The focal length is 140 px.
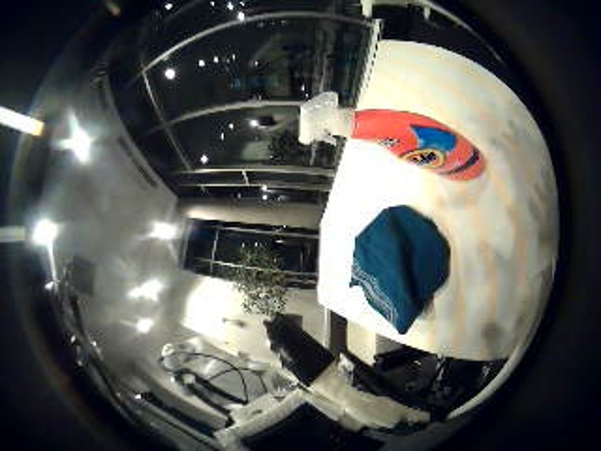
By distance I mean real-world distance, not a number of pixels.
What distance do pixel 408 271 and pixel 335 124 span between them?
0.266 metres

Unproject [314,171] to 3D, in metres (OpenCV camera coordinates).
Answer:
(0.287, -0.869, 2.424)

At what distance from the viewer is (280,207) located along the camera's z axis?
118.09 inches

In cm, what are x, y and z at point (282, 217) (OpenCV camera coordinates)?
(-32.2, -10.2, 300.5)

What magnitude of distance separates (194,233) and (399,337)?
16.232 feet

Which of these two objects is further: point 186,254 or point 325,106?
point 186,254

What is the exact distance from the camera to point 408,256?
23.3 cm

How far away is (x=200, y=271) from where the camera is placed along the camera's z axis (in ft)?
11.092

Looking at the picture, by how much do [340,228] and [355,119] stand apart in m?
0.821

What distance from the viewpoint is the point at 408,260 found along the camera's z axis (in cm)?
22.8

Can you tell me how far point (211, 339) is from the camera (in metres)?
2.515

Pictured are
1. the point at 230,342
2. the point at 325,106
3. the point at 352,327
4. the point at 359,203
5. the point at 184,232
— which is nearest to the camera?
the point at 325,106

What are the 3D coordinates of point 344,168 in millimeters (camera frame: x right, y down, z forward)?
(316, -365, 921)

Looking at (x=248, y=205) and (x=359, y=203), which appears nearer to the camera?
(x=359, y=203)

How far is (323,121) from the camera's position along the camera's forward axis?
5.55 inches

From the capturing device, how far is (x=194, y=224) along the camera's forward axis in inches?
152.24

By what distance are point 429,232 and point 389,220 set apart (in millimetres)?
91

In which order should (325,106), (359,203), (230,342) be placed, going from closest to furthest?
1. (325,106)
2. (359,203)
3. (230,342)

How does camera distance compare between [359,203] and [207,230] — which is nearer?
[359,203]

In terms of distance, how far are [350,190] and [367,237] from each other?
0.532 metres

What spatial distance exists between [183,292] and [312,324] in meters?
3.487

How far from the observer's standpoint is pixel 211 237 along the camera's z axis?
12.581 feet

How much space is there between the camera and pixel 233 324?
2.794 meters
